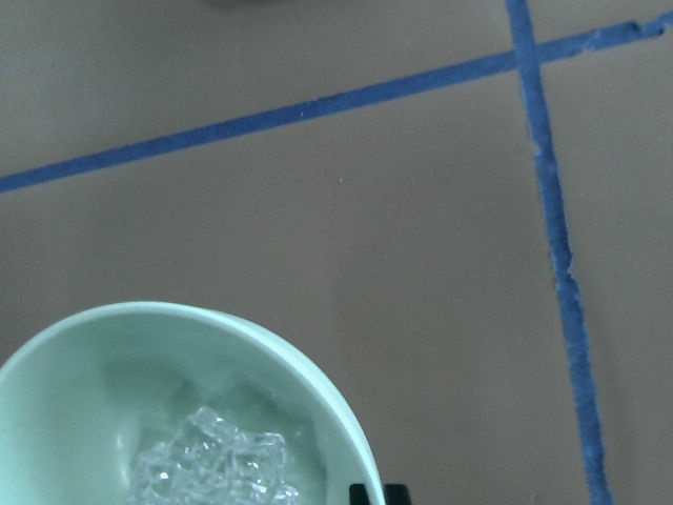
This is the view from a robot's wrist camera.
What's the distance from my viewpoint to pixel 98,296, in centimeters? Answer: about 28.8 cm
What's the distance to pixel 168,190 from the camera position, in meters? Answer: about 0.280 m
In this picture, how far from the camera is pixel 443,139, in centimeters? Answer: about 24.4 cm
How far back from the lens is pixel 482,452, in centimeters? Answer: about 23.4 cm
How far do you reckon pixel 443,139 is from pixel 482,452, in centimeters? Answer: about 15.4 cm
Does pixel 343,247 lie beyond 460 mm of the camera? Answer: no
